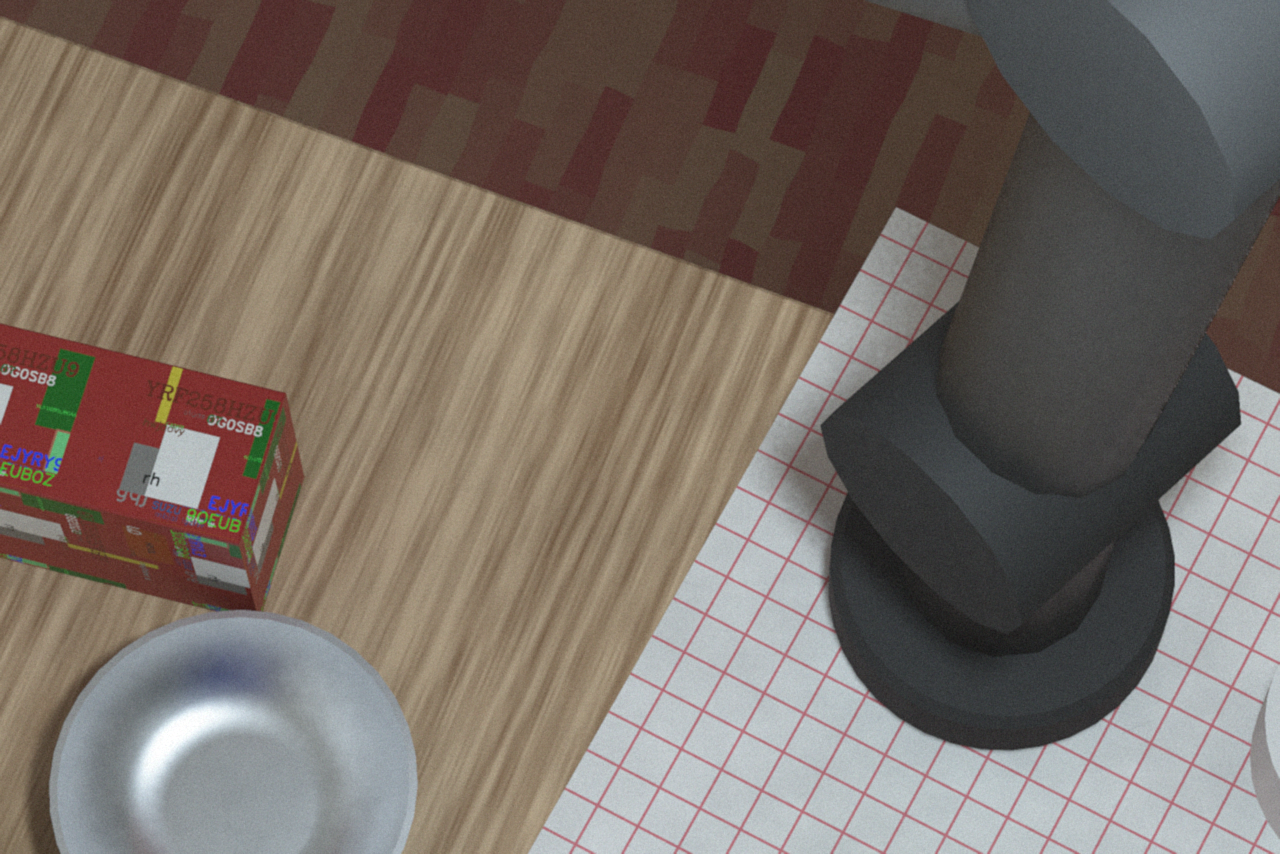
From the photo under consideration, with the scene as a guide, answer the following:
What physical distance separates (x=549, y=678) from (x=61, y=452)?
0.692ft

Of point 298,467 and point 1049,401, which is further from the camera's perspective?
point 298,467

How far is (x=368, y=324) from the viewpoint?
5.950 ft

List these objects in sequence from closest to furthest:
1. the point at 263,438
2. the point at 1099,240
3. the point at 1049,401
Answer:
1. the point at 1099,240
2. the point at 1049,401
3. the point at 263,438

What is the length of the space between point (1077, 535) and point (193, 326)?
42.1 centimetres

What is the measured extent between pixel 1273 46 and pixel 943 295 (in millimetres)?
659

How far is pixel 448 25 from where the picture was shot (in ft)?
9.059

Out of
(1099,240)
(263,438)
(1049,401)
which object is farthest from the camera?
(263,438)

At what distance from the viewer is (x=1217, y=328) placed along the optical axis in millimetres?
2685

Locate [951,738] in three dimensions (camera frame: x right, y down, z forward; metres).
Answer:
(0.119, 0.119, 1.738)

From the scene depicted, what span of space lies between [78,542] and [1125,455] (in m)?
0.429

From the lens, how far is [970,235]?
8.884 feet

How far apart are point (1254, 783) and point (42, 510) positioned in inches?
18.61

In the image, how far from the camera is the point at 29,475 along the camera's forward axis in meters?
1.693

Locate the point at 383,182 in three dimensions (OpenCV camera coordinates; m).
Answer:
(-0.104, -0.099, 1.836)

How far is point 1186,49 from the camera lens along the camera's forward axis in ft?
3.777

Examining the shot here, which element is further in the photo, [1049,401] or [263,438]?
[263,438]

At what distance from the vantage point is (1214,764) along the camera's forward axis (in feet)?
5.719

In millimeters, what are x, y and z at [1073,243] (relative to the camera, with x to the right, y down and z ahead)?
(128, -54, 1336)

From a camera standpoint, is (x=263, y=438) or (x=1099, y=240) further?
(x=263, y=438)

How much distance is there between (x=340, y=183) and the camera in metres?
1.836

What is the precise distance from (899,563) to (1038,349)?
0.324 metres

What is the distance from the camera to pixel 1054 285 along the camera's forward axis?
4.504 feet
